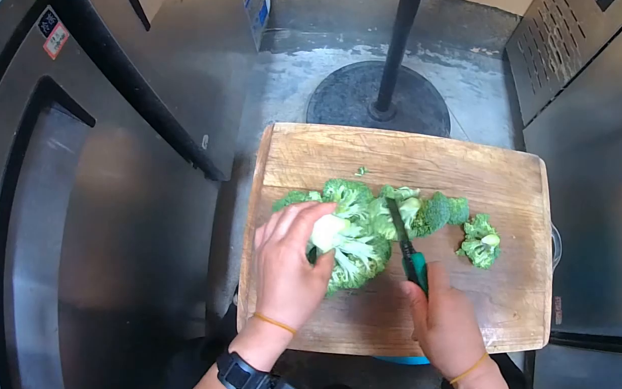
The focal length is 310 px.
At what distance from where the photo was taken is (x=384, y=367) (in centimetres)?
70.5

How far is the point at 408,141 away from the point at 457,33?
68.3cm

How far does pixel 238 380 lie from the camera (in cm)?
25.1

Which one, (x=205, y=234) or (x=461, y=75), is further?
(x=461, y=75)

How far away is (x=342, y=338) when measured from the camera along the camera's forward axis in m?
0.389

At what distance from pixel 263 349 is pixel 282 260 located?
8.6cm

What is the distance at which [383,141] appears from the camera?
1.529 feet

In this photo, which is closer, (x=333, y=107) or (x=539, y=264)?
(x=539, y=264)

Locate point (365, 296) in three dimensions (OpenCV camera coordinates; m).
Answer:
(0.072, 0.140, 0.406)

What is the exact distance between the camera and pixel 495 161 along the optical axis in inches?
17.42

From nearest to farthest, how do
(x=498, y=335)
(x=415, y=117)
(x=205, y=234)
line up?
(x=498, y=335), (x=205, y=234), (x=415, y=117)

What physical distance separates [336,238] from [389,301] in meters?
0.147

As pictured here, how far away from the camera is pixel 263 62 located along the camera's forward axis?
995 mm

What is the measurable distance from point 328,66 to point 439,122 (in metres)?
0.411

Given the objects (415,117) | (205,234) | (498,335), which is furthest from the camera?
(415,117)

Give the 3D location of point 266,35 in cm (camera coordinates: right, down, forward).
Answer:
(-18.0, -54.4, 97.3)

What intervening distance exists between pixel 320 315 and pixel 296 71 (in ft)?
2.629

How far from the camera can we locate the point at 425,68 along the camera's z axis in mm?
946

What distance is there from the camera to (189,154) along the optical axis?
50.4cm

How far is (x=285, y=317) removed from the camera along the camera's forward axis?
27.4 cm

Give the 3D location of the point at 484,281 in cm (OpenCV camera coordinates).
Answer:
(24.8, 12.5, 38.8)

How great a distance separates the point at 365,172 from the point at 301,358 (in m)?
0.527
